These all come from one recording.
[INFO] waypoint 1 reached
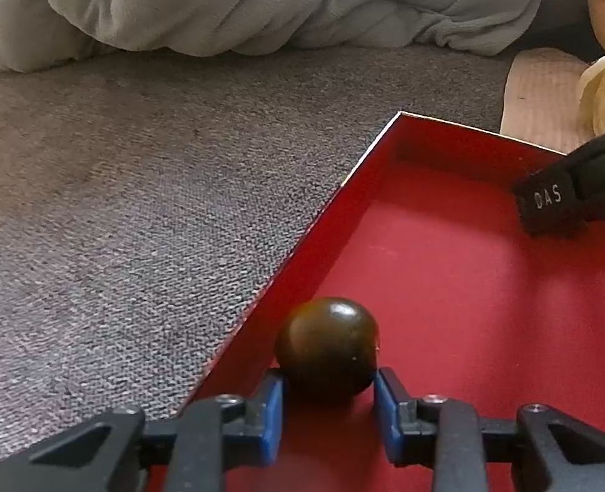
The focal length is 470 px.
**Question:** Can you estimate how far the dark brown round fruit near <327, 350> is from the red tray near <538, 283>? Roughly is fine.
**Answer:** 5 inches

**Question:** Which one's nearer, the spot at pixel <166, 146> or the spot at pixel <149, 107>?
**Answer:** the spot at pixel <166, 146>

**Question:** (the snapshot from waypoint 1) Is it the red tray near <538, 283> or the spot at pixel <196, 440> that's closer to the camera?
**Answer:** the spot at pixel <196, 440>

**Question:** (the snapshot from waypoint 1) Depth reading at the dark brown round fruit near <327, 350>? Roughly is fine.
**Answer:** 6 inches

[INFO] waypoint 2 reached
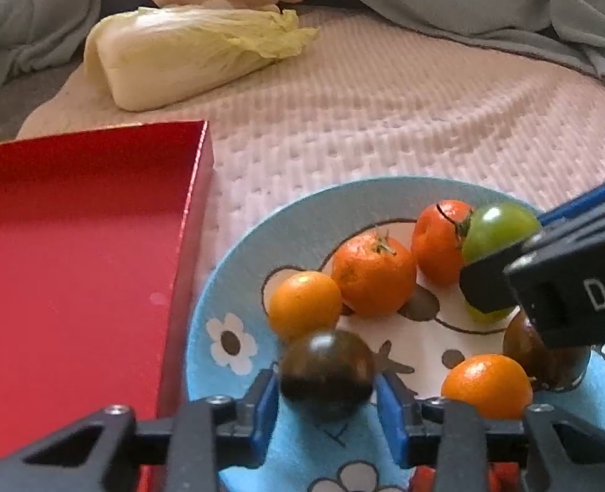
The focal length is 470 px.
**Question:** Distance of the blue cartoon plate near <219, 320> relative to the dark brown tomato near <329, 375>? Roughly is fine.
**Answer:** 2 inches

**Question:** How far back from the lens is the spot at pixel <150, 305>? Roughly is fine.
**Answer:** 9 inches

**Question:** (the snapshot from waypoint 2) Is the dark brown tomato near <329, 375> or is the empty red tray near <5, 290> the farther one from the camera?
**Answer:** the empty red tray

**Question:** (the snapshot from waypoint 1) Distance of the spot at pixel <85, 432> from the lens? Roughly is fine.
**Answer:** 3 inches

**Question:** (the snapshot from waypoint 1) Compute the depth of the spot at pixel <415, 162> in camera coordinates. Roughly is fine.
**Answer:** 11 inches

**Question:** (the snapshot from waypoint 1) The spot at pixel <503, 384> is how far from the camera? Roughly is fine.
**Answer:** 7 inches

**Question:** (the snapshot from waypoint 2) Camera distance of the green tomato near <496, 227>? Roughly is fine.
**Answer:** 6 inches

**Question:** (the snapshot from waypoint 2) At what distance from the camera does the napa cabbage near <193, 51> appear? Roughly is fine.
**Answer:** 13 inches

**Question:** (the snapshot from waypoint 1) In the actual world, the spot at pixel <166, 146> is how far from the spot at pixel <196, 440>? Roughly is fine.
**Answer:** 11 inches

